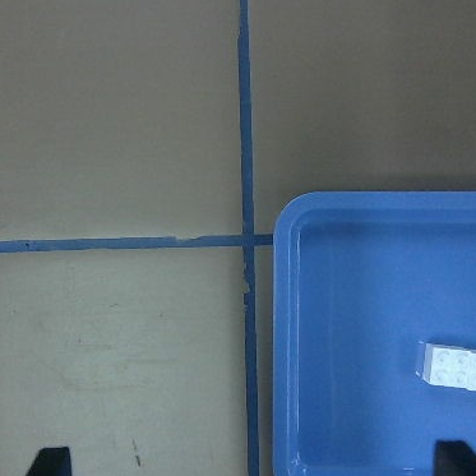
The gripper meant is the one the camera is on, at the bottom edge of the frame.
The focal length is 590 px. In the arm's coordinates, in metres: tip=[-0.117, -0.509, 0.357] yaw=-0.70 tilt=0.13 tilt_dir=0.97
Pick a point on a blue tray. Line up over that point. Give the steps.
Blue tray: pixel (384, 273)
Going straight down, the gripper lands at: (226, 317)
Offset right in the image: about 0.140 m
Offset up in the image: about 0.036 m
Image right, in the arm's axes = (cos(yaw), sin(yaw)) = (cos(-0.70), sin(-0.70)) = (0.765, -0.644)
Image up, in the arm's axes = (-sin(yaw), cos(yaw)) = (0.644, 0.765)
Move = offset right * image right + offset up * image up = 0.140 * (0.765, -0.644) + 0.036 * (0.644, 0.765) = (0.130, -0.063) m
Target = tip + move = (-0.117, -0.509) + (0.130, -0.063) = (0.013, -0.572) m
Length of the move = sqrt(0.130^2 + (-0.063)^2) = 0.144 m
Already lined up (within 0.02 m)? 0.144 >= 0.02, so no
